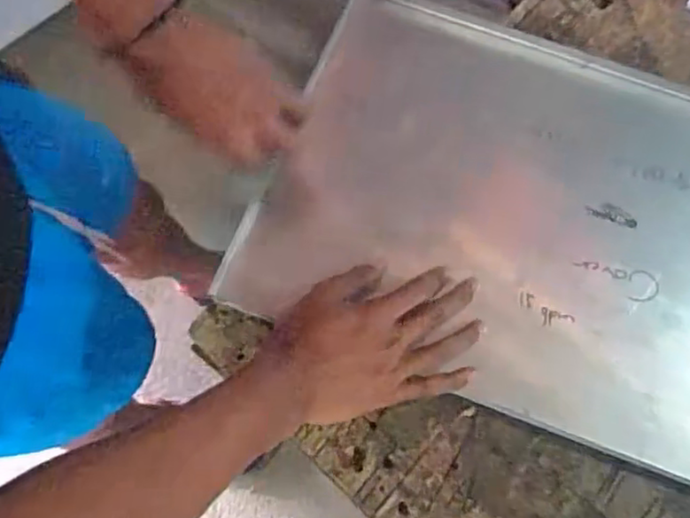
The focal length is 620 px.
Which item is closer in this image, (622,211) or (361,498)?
(361,498)

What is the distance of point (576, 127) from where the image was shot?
582 millimetres

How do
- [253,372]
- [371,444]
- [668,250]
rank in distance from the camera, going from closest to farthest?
[253,372] < [371,444] < [668,250]

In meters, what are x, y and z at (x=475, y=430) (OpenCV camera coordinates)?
(0.102, 0.133, 0.494)

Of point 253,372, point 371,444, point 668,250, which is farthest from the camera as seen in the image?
point 668,250

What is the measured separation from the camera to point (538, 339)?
513 mm

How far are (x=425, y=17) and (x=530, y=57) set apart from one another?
0.113 m

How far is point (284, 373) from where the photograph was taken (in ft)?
1.446

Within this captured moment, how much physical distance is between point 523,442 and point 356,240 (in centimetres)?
21.5

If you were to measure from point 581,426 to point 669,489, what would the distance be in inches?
3.19

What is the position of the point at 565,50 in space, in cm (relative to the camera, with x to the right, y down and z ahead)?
(21.9, -20.8, 60.3)

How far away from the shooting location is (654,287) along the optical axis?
53.0 cm

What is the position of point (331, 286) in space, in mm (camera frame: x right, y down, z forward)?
(-10, 20, 491)

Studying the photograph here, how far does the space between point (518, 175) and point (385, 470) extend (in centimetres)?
28.6

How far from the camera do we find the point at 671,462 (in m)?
0.478

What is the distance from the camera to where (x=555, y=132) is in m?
0.583

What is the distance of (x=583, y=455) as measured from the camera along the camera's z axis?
488 millimetres

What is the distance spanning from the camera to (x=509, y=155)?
1.901 feet

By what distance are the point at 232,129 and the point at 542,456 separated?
34.2 cm

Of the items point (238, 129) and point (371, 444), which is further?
point (371, 444)

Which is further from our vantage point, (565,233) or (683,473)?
(565,233)

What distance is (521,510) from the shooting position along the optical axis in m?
0.475

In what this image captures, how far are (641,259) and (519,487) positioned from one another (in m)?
0.222
